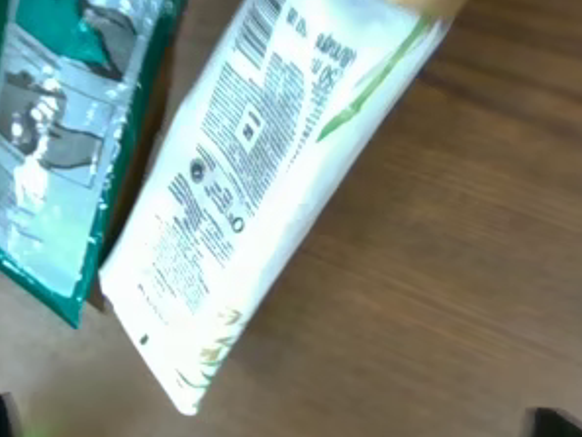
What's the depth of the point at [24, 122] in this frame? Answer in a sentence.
From the viewpoint of this photo, the point at [24, 122] is 9.5 in away.
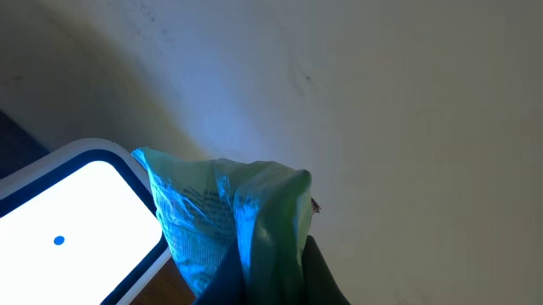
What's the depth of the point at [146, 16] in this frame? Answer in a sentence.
From the viewpoint of this photo, the point at [146, 16] is 5.9 in away.
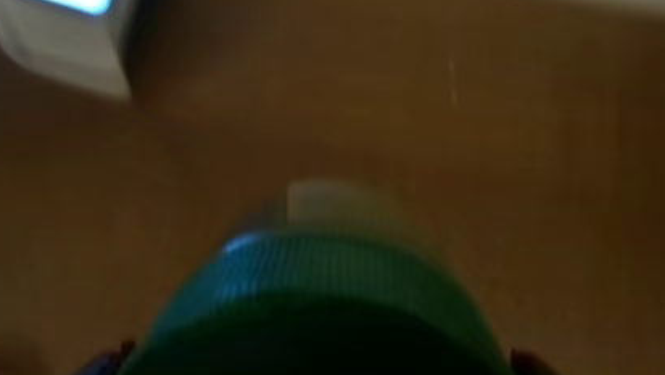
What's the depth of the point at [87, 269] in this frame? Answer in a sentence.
From the viewpoint of this photo, the point at [87, 269] is 12.8 in away.
